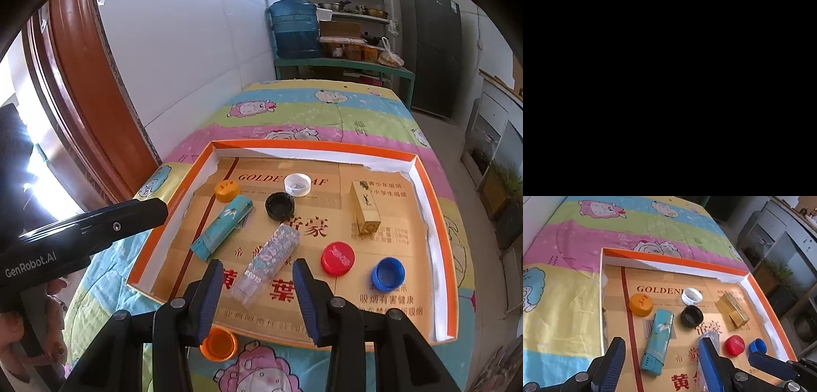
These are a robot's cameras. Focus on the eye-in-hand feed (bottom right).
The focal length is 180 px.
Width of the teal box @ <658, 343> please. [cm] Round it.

2

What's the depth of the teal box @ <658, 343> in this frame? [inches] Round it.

8

